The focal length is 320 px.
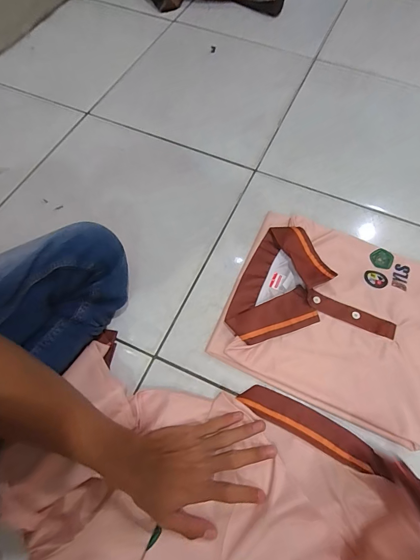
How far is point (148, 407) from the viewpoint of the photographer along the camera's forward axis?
1.478 ft

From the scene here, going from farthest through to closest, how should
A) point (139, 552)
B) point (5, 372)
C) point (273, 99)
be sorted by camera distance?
point (273, 99) > point (139, 552) > point (5, 372)

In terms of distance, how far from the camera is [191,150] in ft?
2.204

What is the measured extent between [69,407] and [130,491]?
131 millimetres

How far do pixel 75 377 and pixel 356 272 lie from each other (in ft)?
1.459

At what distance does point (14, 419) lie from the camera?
0.328 metres

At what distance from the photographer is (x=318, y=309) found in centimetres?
49.5

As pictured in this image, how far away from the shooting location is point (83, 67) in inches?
32.31

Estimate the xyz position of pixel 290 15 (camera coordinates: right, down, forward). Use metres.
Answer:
(0.231, -0.755, 0.874)

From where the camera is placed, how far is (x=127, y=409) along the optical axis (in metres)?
0.441

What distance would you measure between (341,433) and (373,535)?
0.107m

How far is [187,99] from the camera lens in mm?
763

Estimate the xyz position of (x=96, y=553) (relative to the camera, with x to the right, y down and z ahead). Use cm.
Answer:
(-12.9, 31.2, 39.2)

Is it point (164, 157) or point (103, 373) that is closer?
point (103, 373)

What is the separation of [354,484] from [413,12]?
121.5 cm

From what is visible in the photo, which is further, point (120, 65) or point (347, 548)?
point (120, 65)

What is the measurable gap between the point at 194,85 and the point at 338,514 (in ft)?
2.856

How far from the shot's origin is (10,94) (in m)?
0.780

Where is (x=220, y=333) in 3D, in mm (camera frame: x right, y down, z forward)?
(17, 81, 498)

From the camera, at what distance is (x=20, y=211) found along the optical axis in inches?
24.77

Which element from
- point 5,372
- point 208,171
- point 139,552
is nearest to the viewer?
point 5,372

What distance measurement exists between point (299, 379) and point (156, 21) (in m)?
1.009
